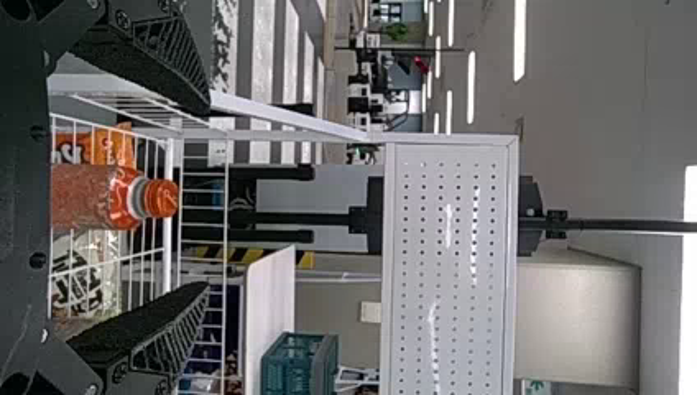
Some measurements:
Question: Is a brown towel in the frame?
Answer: No

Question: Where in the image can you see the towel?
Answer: I'd need a view that shows the towel, and this one doesn't.

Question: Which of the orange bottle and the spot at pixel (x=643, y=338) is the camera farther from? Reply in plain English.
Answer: It's the spot at pixel (x=643, y=338).

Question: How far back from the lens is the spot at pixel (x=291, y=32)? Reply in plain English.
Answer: I'd estimate 4.40 m.

